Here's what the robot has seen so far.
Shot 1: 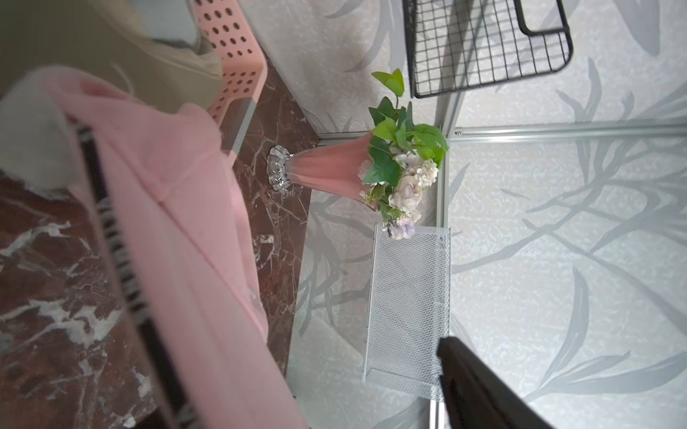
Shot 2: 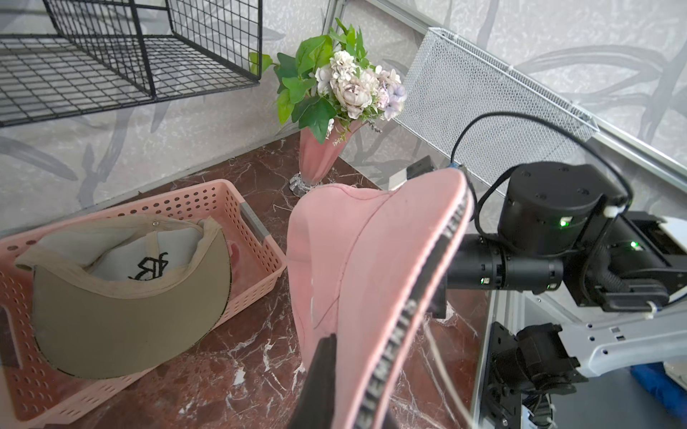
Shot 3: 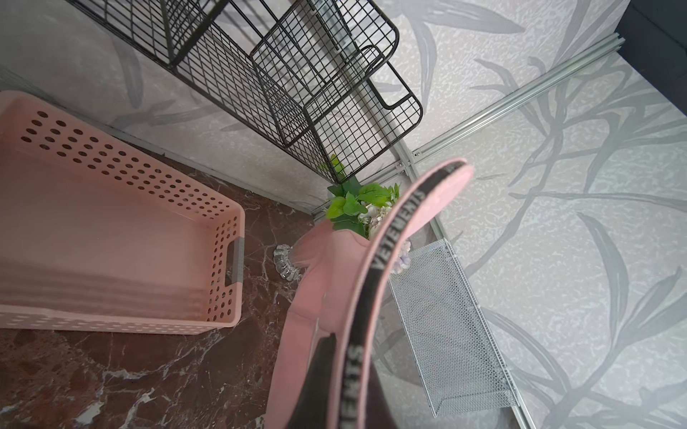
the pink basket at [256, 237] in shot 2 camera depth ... 43 centimeters
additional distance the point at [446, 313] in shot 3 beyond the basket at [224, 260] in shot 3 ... 24 centimeters
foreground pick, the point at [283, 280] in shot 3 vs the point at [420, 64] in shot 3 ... The point at [420, 64] in shot 3
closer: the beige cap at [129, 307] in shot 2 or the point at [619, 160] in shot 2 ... The beige cap at [129, 307] in shot 2
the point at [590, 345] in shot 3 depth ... 53 centimeters
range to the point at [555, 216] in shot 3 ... 61 centimeters
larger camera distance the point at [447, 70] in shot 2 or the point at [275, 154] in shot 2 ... The point at [275, 154] in shot 2
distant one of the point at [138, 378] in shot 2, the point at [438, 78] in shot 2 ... The point at [438, 78] in shot 2
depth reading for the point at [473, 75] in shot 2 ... 55 centimeters
